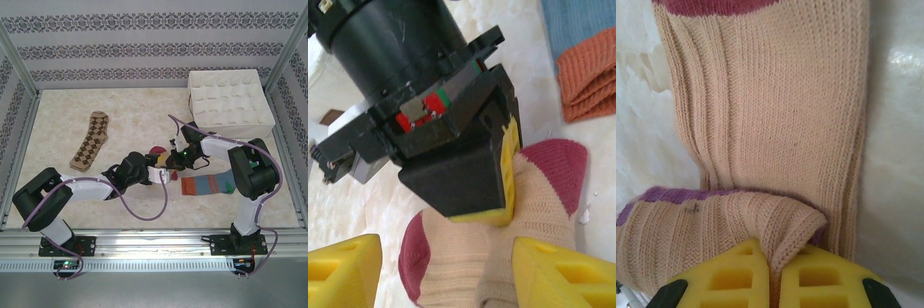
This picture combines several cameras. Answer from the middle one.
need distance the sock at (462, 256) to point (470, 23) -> about 23.2 centimeters
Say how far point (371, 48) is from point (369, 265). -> about 8.0 centimeters
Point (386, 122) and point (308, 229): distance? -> about 43.5 centimeters
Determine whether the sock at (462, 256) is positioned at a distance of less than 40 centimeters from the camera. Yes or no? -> yes
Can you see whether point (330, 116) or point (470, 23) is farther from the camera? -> point (330, 116)
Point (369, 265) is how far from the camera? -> about 7.9 centimeters
